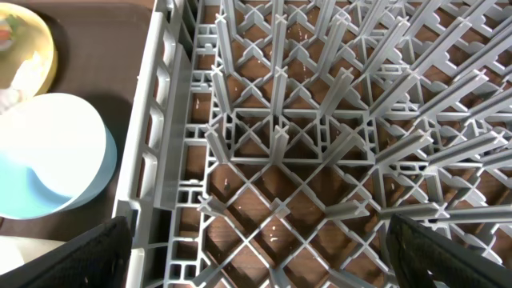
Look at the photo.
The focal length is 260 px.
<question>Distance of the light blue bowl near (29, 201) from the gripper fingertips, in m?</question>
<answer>0.272 m</answer>
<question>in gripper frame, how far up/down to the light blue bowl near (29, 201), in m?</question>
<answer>0.086 m down</answer>
